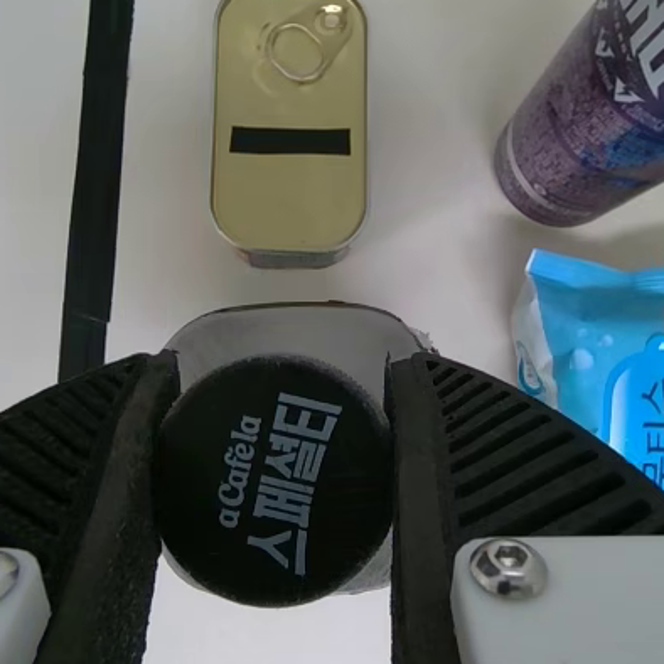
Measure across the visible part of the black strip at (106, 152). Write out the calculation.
True size ≈ 1.8 cm
Opposite edges: (80, 151), (122, 154)
Size in the image = √((122 − 80)² + (154 − 151)²) = 42 px
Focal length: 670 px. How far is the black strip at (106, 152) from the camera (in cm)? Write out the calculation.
Distance = focal length × true size ÷ size in the image = 670 × 1.8 ÷ 42 = 28.7 cm
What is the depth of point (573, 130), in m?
0.210
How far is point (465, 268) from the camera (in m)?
0.282
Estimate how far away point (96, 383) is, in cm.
10.6
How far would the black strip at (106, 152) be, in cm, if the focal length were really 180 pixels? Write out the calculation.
Distance = focal length × true size ÷ size in the image = 180 × 1.8 ÷ 42 = 7.7 cm
